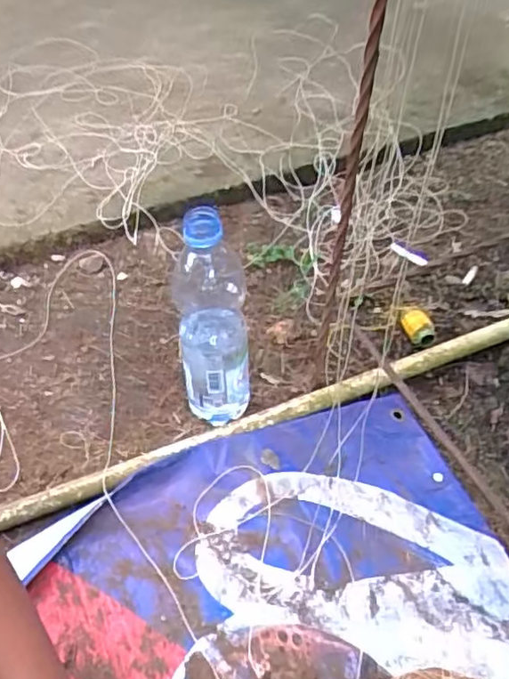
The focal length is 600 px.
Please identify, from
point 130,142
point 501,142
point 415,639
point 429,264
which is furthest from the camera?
point 501,142

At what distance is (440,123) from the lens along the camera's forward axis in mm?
1048

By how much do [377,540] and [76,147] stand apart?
0.730 meters

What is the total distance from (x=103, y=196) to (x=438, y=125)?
534mm

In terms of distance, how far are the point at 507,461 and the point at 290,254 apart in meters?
0.382

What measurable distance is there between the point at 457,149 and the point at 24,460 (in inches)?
31.89

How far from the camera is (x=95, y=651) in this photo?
47.4cm

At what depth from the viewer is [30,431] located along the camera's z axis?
0.637 meters

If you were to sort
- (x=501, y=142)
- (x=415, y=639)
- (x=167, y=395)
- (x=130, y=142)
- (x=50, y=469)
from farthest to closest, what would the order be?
(x=501, y=142) > (x=130, y=142) > (x=167, y=395) > (x=50, y=469) > (x=415, y=639)

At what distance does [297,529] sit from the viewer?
22.40 inches

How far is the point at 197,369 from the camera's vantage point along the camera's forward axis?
0.603 m

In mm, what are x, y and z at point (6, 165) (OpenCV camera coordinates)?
(-375, -255, 925)

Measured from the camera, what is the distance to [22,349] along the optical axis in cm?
72.7

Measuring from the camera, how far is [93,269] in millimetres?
814

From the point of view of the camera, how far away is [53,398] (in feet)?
2.207

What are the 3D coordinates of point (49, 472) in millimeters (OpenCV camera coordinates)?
(-216, 139, 597)

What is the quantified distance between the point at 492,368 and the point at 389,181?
36.5 centimetres

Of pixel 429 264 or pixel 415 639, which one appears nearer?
pixel 415 639

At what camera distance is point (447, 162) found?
1.014 meters

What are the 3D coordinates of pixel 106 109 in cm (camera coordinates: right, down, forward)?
(-24.9, -36.7, 104.8)

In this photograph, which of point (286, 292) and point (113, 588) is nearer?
point (113, 588)

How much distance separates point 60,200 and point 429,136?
571 mm

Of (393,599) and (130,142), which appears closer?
(393,599)
